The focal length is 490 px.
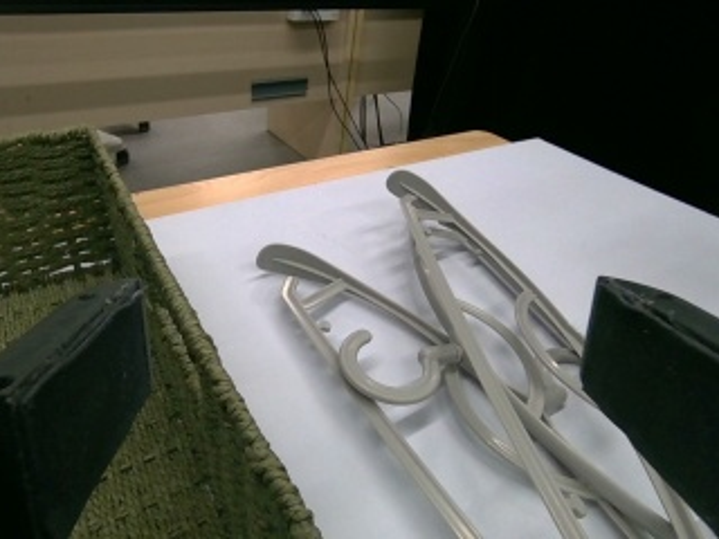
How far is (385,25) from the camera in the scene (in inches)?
67.04

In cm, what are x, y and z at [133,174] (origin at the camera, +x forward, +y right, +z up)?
(172.9, -83.5, 35.3)

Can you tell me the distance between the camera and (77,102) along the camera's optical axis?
1.244 meters

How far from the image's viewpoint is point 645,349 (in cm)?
8.3

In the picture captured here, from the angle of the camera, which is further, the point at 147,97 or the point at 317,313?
the point at 147,97

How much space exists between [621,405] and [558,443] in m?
0.226

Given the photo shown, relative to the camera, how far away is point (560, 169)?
26.17 inches

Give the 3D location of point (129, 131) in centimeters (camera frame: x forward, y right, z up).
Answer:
(203.7, -100.4, 60.3)

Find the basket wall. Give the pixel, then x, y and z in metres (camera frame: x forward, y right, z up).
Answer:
(210, 380), at (0.159, -0.050, -0.037)

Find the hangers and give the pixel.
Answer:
(466,360)

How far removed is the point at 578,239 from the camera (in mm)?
518

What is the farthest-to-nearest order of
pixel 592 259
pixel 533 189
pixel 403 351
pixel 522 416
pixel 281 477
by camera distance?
pixel 533 189, pixel 592 259, pixel 403 351, pixel 522 416, pixel 281 477

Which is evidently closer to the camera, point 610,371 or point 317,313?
point 610,371

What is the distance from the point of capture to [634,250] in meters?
0.514

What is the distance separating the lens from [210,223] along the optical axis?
45.2 centimetres

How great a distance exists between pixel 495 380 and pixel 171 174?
1.702 meters

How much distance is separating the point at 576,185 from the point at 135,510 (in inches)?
23.37

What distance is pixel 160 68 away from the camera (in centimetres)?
133.6

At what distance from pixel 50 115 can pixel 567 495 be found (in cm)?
143.0
